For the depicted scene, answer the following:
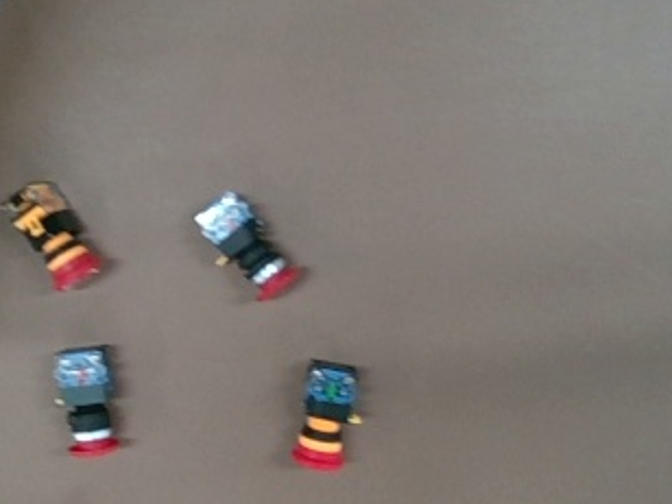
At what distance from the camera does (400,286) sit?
0.633m

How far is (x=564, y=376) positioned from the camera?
649 mm

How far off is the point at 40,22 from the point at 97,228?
0.154 m

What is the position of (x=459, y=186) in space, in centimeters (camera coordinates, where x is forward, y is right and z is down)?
(63.1, 8.8, -4.8)

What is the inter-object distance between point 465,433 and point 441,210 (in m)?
0.168

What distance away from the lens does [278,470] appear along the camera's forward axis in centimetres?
63.7

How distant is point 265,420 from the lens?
63.3cm

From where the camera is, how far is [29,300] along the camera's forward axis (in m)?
0.611

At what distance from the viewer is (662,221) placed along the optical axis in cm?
64.6

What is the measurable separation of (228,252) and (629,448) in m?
0.337

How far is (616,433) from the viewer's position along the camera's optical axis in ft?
2.153

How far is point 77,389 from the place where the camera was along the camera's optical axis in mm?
592

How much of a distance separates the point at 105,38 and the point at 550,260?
0.364 m

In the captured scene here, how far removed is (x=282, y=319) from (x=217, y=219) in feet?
0.304

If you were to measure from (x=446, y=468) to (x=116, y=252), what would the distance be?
0.296 meters

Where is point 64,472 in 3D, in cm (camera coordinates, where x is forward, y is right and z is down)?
(62.3, -20.7, 16.8)

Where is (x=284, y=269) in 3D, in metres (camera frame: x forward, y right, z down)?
(0.605, -0.038, 0.013)

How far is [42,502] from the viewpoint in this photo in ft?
2.046
